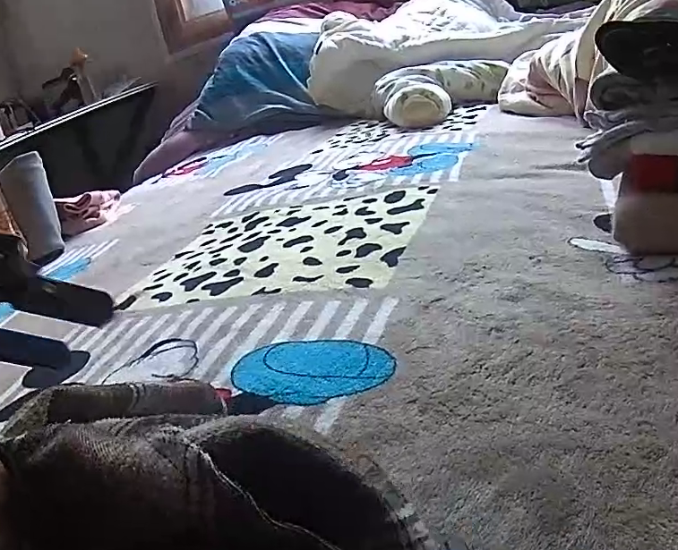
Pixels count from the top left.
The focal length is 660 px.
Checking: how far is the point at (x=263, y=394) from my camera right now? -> 40.6 centimetres.
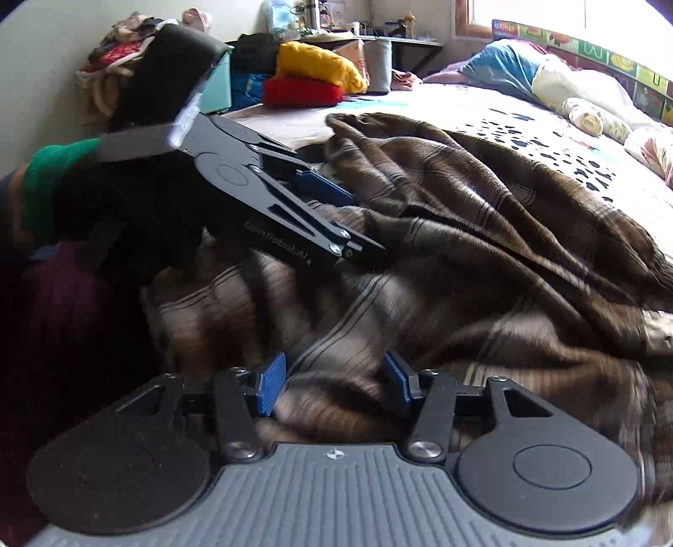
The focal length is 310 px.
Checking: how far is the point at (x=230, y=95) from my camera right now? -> 112.4 centimetres.
